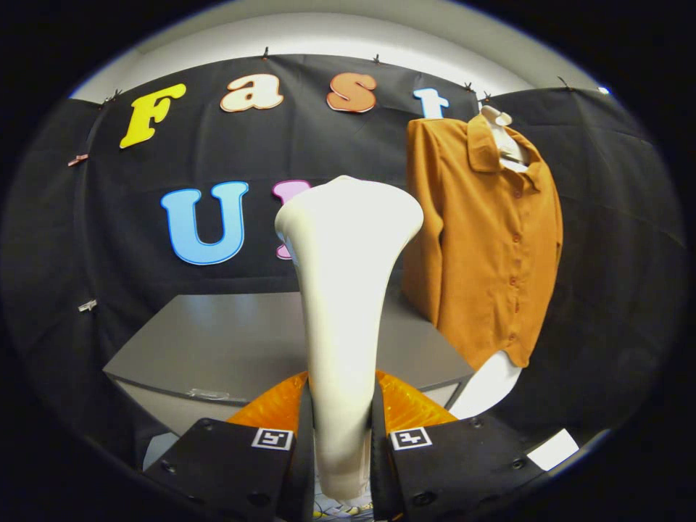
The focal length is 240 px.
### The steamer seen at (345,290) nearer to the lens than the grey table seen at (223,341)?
Yes.

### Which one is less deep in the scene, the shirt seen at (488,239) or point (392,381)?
point (392,381)

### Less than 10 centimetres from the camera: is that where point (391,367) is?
No.

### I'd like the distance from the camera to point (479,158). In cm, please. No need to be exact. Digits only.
34

